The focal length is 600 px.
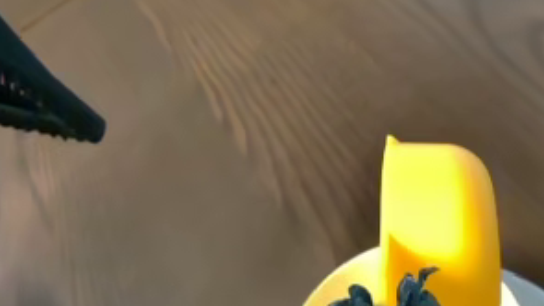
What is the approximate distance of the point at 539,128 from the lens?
0.401 metres

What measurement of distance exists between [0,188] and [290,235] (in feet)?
1.199

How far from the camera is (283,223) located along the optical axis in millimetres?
459

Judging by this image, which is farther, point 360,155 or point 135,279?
point 135,279

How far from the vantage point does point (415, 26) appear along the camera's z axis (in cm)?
52.8

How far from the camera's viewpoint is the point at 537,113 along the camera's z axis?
16.12 inches

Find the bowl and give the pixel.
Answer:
[314, 305]

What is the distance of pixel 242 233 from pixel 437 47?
22.6cm

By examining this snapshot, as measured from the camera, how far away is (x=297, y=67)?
0.569 metres

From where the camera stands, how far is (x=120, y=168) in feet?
1.961

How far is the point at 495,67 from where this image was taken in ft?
1.489

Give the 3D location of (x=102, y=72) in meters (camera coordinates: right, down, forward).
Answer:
(-0.193, -0.094, 0.732)

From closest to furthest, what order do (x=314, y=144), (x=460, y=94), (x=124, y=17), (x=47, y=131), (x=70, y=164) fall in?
(x=47, y=131), (x=460, y=94), (x=314, y=144), (x=70, y=164), (x=124, y=17)

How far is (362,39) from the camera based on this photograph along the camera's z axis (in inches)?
21.71

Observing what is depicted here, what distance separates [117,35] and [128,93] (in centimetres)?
13.1

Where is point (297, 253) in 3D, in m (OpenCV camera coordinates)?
(0.020, 0.072, 0.437)

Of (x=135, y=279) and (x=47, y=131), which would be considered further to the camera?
(x=135, y=279)

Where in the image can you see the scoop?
[443,225]

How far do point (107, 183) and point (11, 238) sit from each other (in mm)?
104
